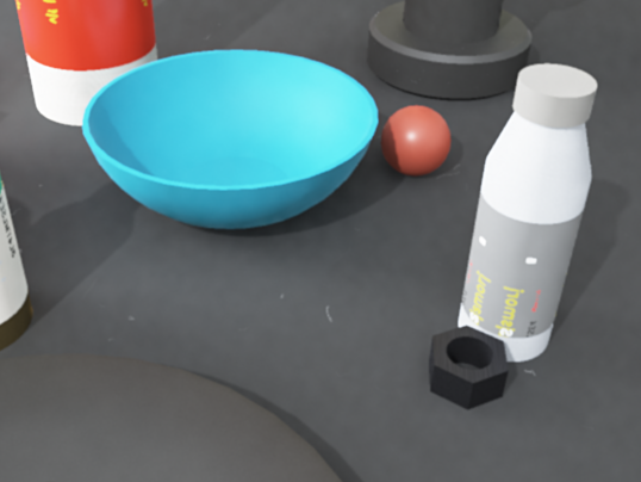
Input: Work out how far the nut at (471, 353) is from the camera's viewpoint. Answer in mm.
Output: 377
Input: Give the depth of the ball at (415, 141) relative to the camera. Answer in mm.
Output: 485
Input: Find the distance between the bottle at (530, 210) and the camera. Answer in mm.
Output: 334
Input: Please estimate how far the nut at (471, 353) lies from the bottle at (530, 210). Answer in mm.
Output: 79
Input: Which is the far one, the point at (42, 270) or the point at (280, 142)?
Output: point at (280, 142)
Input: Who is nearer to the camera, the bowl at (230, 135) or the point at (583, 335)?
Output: point at (583, 335)
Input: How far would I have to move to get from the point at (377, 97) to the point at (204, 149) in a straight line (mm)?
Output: 148
